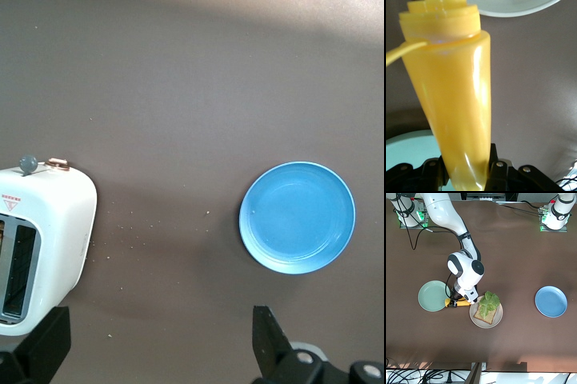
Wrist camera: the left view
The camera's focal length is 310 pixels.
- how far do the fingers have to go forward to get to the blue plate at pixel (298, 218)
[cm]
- approx. 38.6 centimetres
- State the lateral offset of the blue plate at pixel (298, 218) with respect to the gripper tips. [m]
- right by 0.217 metres
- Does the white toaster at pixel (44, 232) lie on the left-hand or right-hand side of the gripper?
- left
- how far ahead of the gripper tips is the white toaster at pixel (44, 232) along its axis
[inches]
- approx. 8.8 inches
